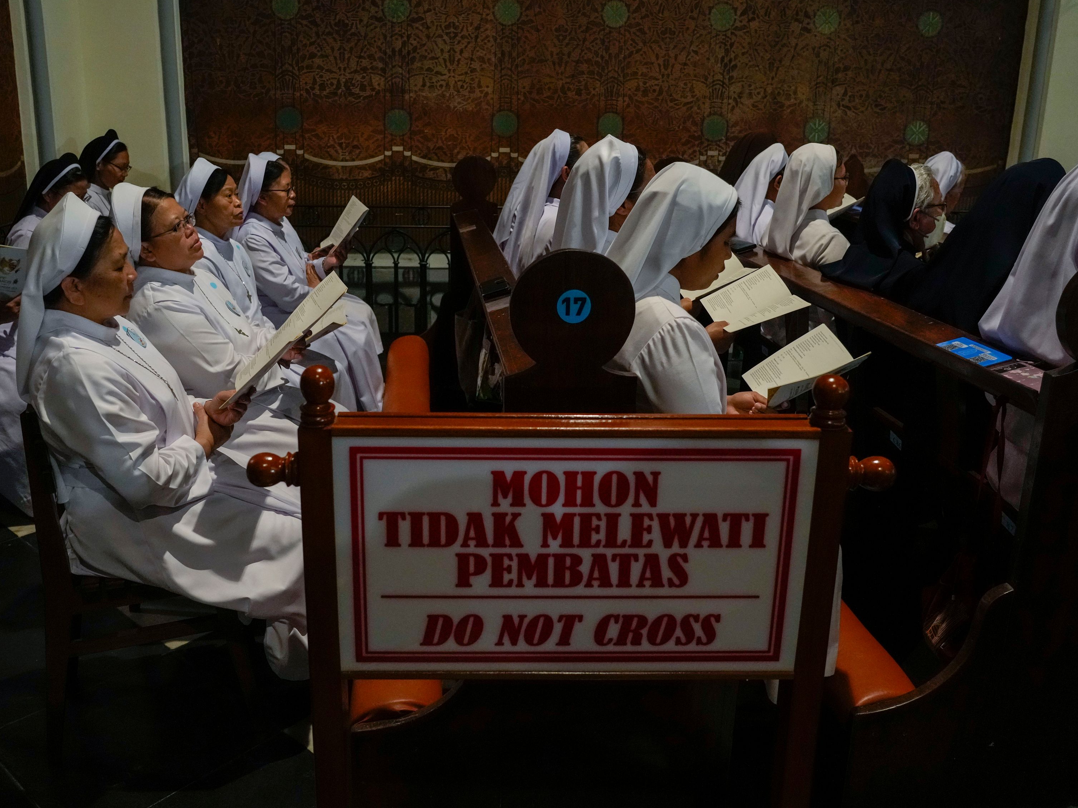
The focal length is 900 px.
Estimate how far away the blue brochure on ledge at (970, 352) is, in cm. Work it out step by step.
Edge pixels: (937, 345), (1012, 357)
Physical size ≈ 18.1 cm
Size in pixels = √((1012 - 937)² + (357 - 345)²) = 76 px
Distance = focal length · physical size / size in pixels = 900 · 18.1 / 76 = 214.3 cm
